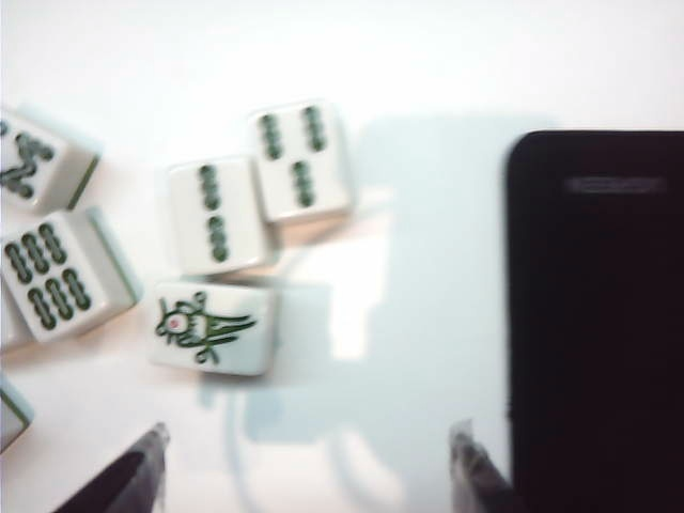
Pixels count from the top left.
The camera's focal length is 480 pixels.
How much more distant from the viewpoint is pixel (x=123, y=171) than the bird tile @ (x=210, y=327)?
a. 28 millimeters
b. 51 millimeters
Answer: a
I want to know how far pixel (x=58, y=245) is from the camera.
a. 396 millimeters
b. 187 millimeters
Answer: b
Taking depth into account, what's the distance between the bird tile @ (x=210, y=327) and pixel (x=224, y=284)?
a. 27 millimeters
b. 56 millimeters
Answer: a
